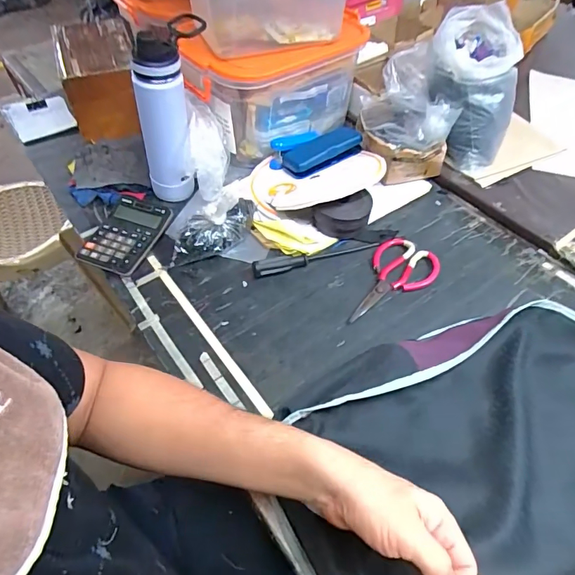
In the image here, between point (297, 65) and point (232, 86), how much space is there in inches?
4.62

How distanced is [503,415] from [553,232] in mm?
427

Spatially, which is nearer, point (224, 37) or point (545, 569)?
point (545, 569)

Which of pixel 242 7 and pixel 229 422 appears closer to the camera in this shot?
pixel 229 422

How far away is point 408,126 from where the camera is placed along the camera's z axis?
77.0cm

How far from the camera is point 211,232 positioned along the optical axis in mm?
679

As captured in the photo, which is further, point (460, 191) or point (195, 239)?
point (460, 191)

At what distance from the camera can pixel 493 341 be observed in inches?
20.59

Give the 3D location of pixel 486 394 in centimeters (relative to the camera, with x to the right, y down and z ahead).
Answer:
(23.1, 12.4, 49.7)

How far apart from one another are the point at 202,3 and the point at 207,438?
0.713 metres

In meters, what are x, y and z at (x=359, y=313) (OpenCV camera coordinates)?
(0.105, 0.038, 0.626)

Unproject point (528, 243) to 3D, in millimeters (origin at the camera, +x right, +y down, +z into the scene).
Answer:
(415, -76, 738)

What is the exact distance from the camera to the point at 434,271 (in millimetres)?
672

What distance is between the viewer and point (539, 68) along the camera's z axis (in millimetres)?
1057

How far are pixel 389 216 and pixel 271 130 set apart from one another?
276 millimetres

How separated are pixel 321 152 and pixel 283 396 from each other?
0.446m

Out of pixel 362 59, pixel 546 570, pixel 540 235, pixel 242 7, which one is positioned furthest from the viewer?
pixel 362 59

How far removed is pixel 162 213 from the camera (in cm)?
73.0

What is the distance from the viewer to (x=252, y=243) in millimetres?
718

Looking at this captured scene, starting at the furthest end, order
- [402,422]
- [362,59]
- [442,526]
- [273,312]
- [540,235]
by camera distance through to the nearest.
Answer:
[362,59] > [540,235] > [273,312] > [402,422] > [442,526]

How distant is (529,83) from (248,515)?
1.082 meters

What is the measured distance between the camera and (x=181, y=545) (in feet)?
1.587

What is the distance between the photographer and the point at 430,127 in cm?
75.2
